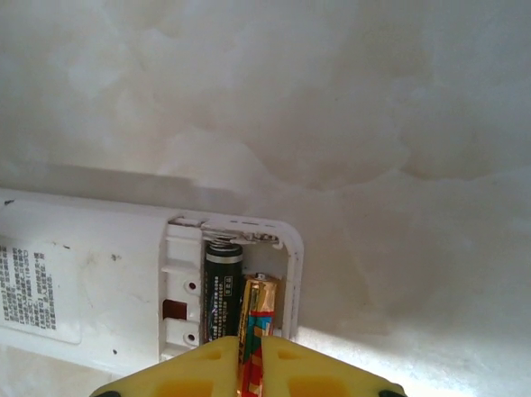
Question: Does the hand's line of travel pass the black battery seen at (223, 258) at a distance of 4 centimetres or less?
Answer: Yes.

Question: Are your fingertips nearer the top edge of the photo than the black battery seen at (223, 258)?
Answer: No.

